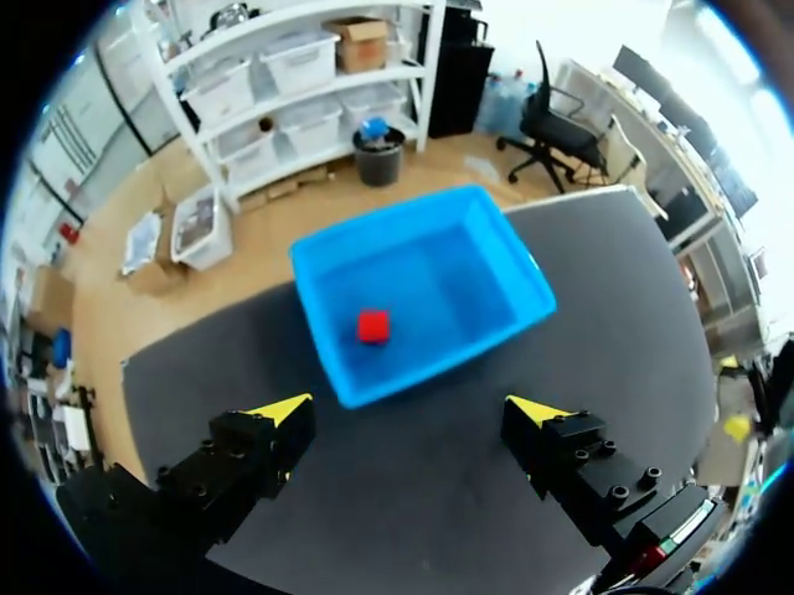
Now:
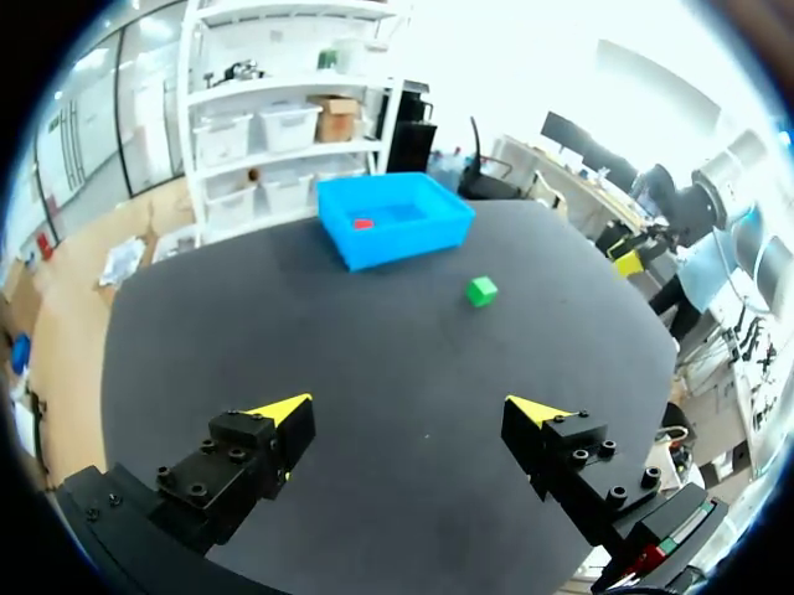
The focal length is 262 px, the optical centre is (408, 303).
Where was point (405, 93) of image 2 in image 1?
[450, 10]
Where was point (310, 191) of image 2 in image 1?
[341, 127]
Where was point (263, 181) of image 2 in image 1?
[281, 126]
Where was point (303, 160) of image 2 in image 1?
[327, 95]
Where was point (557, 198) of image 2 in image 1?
[636, 157]
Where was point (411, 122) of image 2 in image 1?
[460, 43]
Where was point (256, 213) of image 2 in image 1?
[280, 159]
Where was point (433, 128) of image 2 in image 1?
[489, 50]
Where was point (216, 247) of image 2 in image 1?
[195, 335]
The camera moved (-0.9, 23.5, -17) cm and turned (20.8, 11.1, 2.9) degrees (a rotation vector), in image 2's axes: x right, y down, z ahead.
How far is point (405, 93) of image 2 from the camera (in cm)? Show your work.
Match in image 1: (450, 10)
Lens distortion: too large to triangulate
Estimated depth ~ 136.5 cm
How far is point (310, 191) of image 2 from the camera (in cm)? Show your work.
Match in image 1: (341, 127)
Lens distortion: too large to triangulate
Estimated depth ~ 138.0 cm
